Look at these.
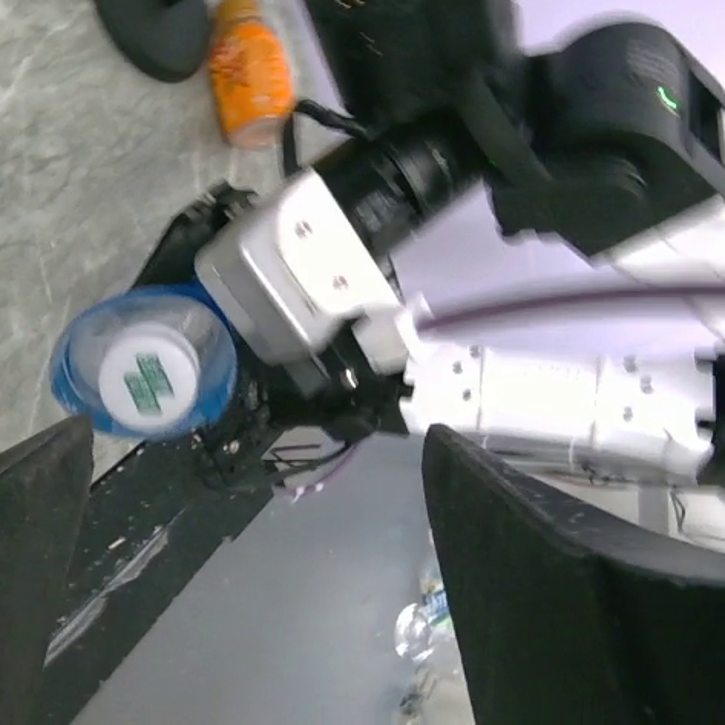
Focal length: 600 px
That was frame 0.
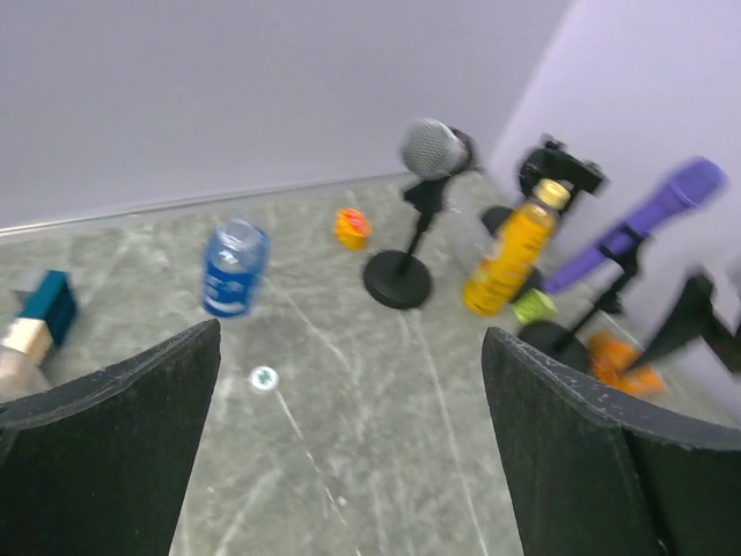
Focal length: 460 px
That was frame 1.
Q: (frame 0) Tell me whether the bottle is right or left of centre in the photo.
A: left
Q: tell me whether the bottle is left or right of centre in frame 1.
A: right
